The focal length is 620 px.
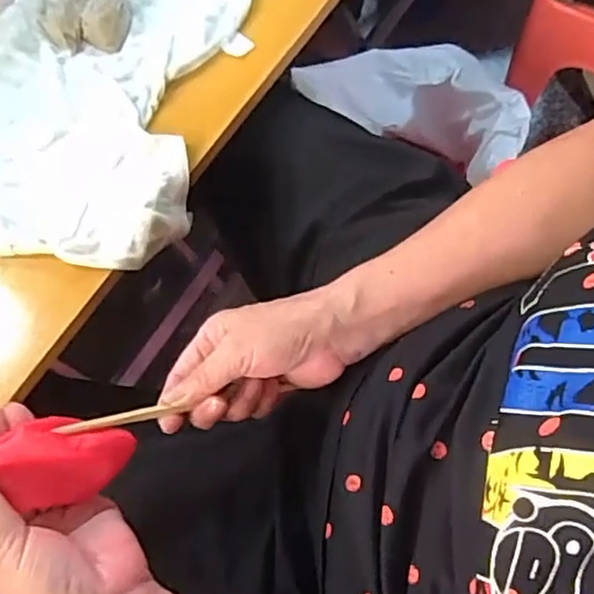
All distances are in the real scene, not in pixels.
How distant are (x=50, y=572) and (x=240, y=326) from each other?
0.165 metres

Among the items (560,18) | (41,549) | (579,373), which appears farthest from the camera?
(560,18)

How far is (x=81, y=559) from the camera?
0.340 meters

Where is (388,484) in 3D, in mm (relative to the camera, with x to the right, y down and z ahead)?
(50, 100, 328)

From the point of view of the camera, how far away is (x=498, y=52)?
43.84 inches

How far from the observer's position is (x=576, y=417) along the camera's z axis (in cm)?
22.7

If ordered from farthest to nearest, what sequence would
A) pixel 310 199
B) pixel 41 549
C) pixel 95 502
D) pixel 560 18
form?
1. pixel 560 18
2. pixel 310 199
3. pixel 95 502
4. pixel 41 549

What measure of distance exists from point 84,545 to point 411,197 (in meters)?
0.328

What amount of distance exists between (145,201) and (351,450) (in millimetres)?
233

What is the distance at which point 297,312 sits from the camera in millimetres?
385

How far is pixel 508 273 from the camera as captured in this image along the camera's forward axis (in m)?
0.381

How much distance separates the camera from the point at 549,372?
246 mm

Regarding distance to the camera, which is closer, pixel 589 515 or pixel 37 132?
pixel 589 515

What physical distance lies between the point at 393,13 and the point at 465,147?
0.349 m

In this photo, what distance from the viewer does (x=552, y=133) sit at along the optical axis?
3.500 ft

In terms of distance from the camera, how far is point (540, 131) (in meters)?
1.076

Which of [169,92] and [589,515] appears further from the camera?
[169,92]

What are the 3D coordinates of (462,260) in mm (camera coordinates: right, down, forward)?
(105, -22, 384)

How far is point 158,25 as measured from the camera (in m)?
0.519

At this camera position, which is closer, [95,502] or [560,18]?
[95,502]

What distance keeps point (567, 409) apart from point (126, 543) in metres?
0.255

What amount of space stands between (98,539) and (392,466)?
6.75 inches

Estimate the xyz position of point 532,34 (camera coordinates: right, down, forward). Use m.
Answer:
(0.310, -0.341, 0.797)
